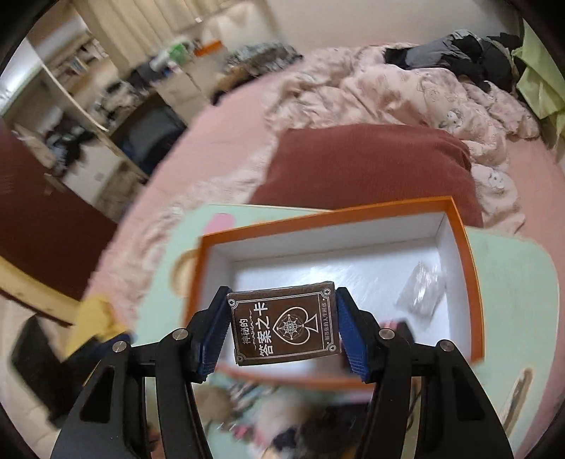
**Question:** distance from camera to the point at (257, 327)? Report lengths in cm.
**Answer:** 9.9cm

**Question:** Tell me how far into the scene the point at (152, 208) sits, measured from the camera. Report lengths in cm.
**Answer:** 76.4cm

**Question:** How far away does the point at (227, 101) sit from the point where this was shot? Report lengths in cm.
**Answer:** 101.3cm

